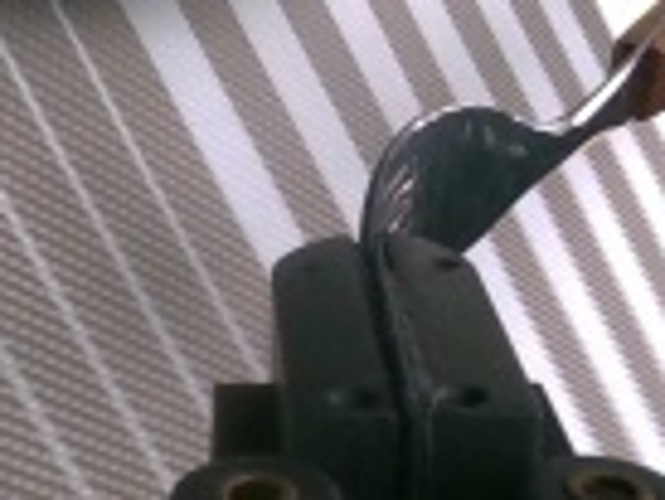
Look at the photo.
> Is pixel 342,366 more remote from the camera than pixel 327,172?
Nope.
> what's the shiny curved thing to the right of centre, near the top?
it's the metal head of a utensil that looks like a spoon.
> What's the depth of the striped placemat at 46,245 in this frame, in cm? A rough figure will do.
15 cm.
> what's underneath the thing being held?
a striped, woven-looking surface
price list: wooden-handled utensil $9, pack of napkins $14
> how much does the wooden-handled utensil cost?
$9
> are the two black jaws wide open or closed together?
they're closed together, pinching something between them.
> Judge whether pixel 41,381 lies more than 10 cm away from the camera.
Yep.
